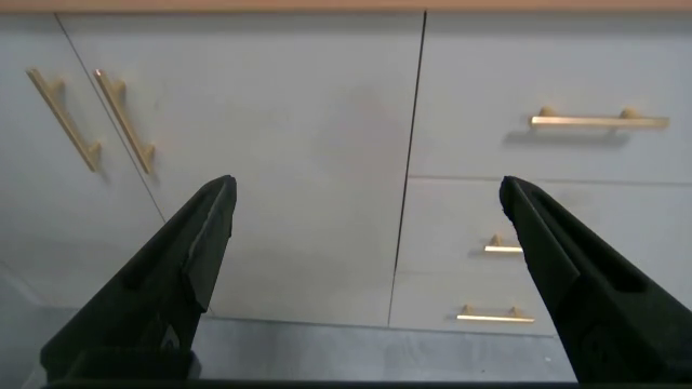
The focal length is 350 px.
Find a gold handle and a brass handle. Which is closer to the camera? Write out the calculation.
Gold handle: pixel (90, 151), depth ≈ 47.7 cm
Brass handle: pixel (630, 119), depth ≈ 37.6 cm
Compare the depths: 37.6 < 47.7
Closer: brass handle
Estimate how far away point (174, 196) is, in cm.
54.2
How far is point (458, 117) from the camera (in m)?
0.406
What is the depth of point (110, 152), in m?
0.487
